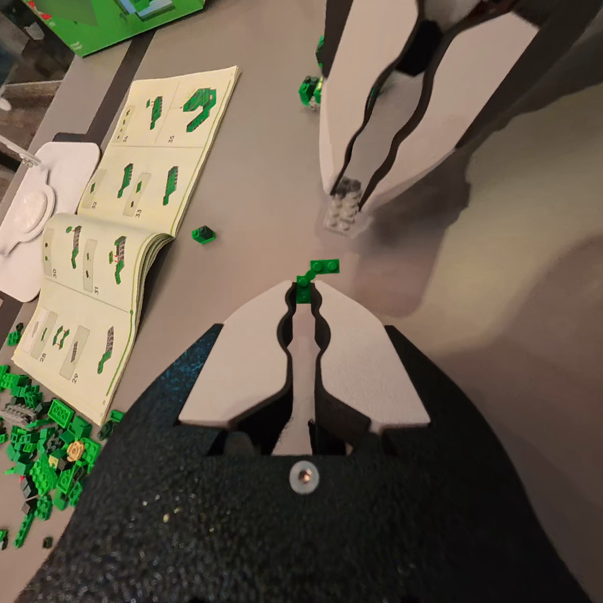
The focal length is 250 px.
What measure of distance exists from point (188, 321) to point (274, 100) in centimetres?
23.3

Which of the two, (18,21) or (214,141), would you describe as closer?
(214,141)

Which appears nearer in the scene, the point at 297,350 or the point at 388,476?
the point at 388,476

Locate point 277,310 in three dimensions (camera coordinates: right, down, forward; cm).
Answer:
(-1.0, 0.4, 10.3)

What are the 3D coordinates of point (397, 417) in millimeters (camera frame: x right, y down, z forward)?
(24, 30, 65)

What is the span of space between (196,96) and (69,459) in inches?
15.55

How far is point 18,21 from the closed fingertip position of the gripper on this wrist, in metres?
3.203

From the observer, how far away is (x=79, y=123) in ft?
1.233

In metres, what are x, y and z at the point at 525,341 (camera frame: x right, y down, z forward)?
(0.129, 0.023, 0.145)

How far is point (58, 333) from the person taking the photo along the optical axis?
0.286 m

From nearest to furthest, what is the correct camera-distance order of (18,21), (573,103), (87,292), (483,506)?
1. (483,506)
2. (573,103)
3. (87,292)
4. (18,21)

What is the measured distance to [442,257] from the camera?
0.557 feet

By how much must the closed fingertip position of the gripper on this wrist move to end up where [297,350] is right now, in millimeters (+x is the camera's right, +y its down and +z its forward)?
(-3, 45, 46)

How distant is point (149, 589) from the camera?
3.7 cm

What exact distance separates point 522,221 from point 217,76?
1.094ft

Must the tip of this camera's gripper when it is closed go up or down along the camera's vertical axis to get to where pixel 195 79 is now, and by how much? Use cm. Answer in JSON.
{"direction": "up", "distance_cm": 25.1}

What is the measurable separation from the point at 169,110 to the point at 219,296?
25.3 cm

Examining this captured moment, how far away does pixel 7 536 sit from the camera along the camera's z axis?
0.248m

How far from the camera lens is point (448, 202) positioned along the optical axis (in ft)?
0.576

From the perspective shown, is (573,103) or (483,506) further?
(573,103)

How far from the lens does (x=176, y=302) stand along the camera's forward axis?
0.240m

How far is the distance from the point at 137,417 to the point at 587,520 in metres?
0.204

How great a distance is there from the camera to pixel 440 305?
0.164 meters

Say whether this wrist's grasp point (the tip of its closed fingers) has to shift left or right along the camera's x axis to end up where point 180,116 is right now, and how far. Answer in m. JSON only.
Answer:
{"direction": "left", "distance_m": 0.141}

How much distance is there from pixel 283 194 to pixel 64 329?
0.287 m

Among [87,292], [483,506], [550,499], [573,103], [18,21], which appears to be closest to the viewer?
[483,506]

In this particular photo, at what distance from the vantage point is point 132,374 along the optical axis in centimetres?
23.9
